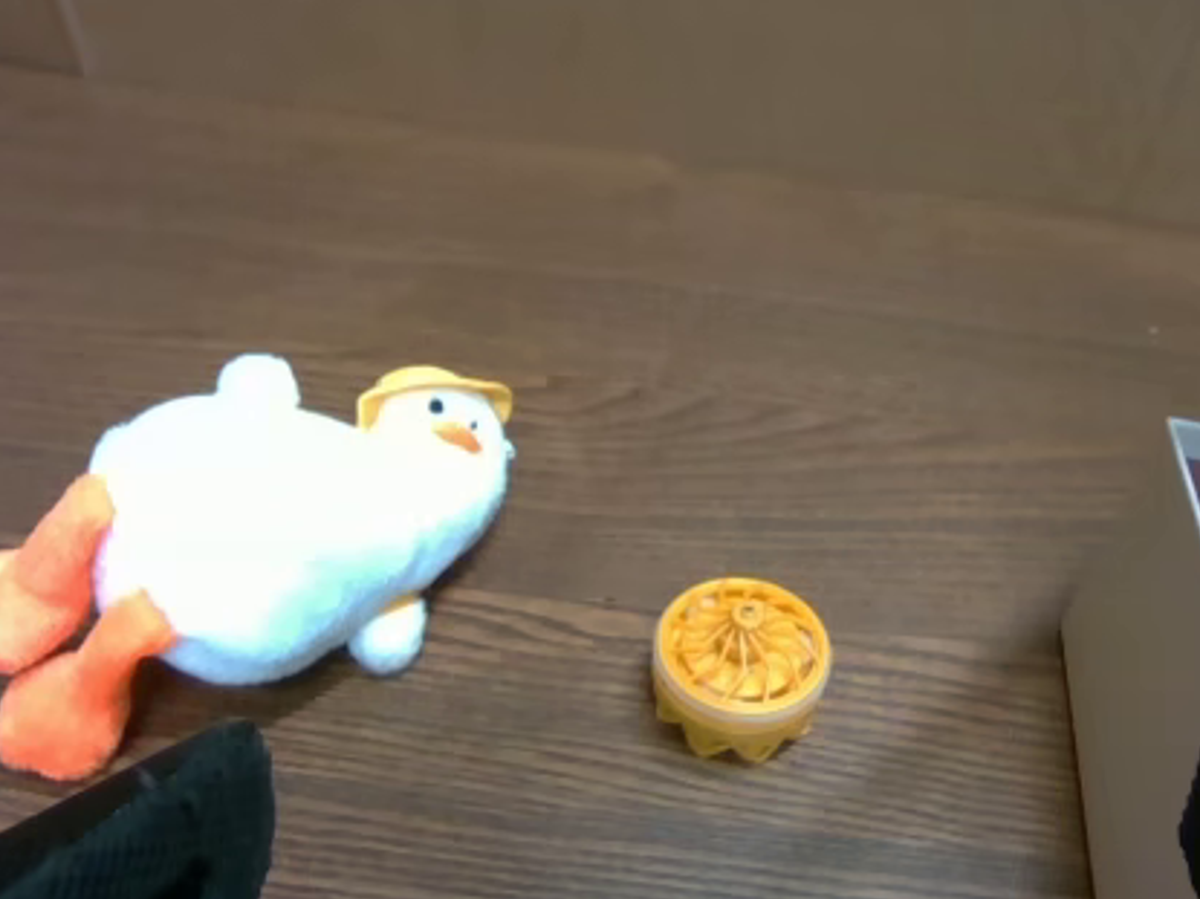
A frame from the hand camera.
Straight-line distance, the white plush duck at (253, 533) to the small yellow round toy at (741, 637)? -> Roughly 13.4 centimeters.
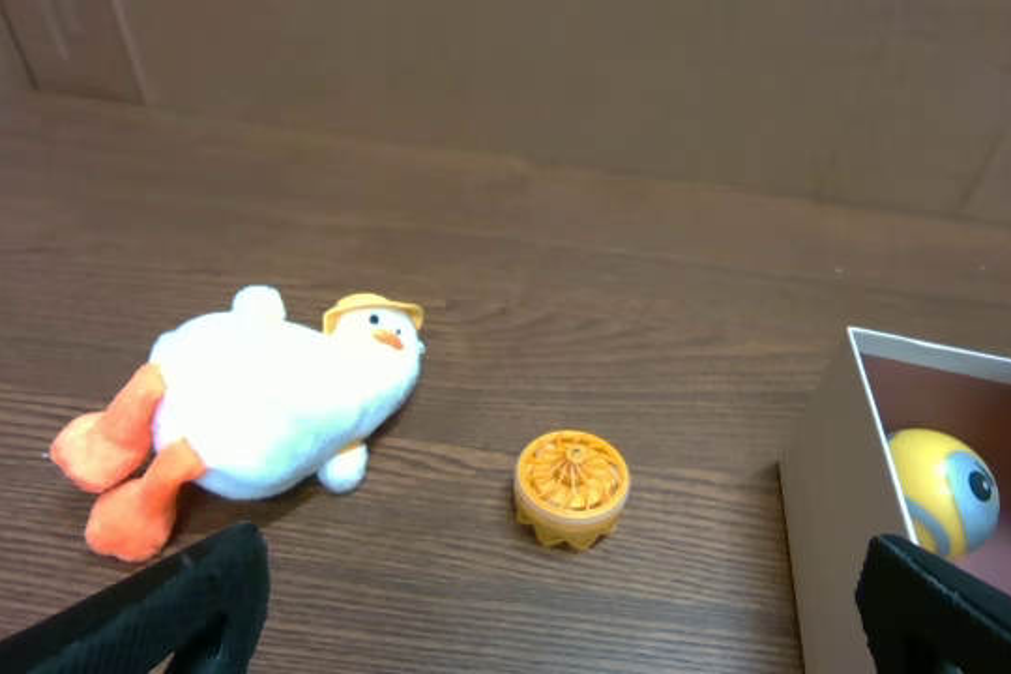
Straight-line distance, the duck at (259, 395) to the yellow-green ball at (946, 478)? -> Roughly 28.2 centimeters.
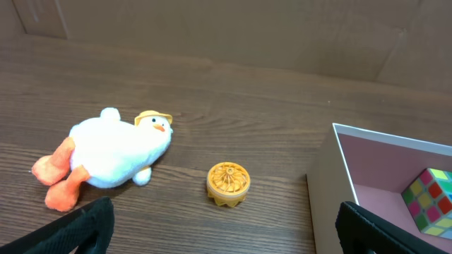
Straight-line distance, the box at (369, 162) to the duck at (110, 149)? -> Roughly 30.8 centimeters.
